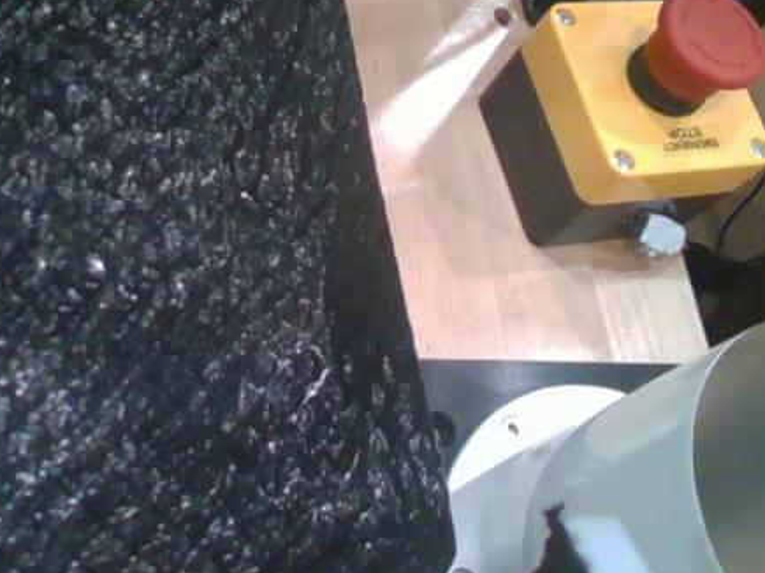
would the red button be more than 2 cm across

yes

